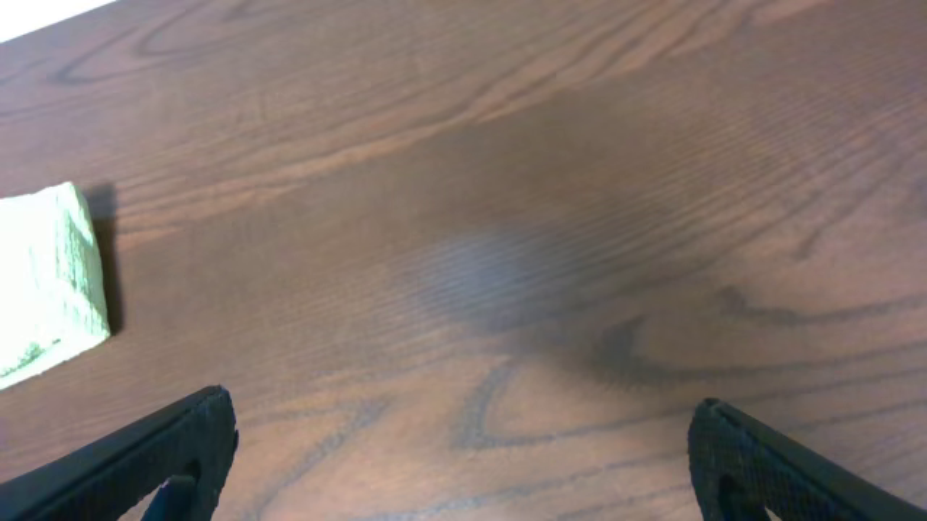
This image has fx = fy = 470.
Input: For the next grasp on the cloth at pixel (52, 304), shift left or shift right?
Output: I'm going with left.
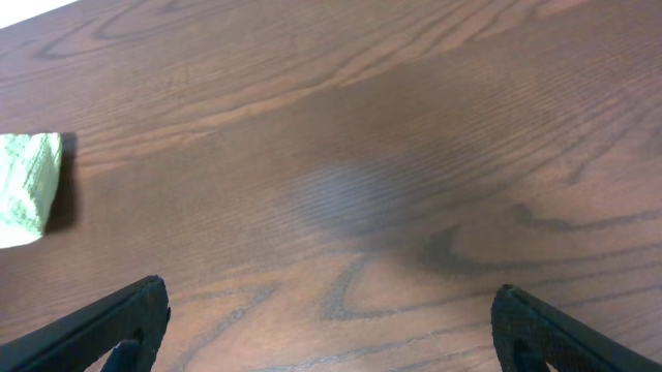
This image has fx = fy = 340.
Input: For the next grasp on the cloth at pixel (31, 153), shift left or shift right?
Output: I'm going with left.
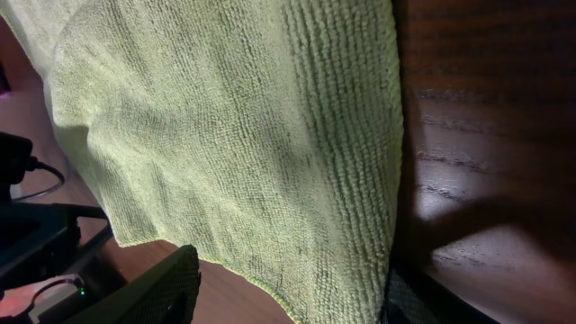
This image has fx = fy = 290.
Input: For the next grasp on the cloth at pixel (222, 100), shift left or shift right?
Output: I'm going with left.
